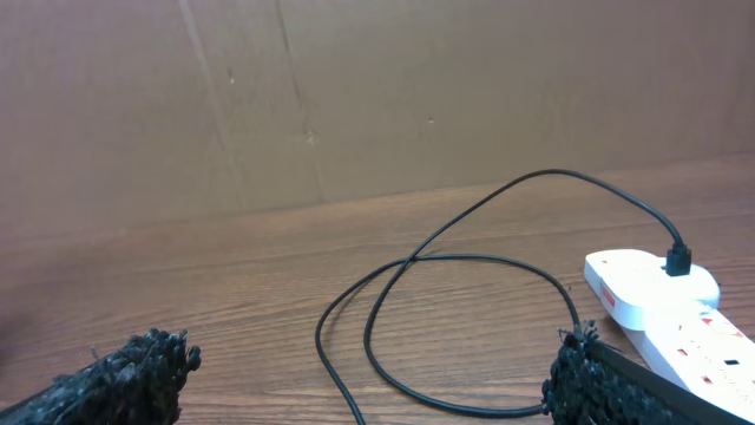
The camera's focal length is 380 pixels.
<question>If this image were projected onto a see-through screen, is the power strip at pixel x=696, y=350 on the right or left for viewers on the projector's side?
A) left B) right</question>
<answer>B</answer>
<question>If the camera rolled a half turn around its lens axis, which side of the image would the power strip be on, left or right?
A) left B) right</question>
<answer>A</answer>
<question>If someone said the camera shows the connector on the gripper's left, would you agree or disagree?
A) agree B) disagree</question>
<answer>B</answer>
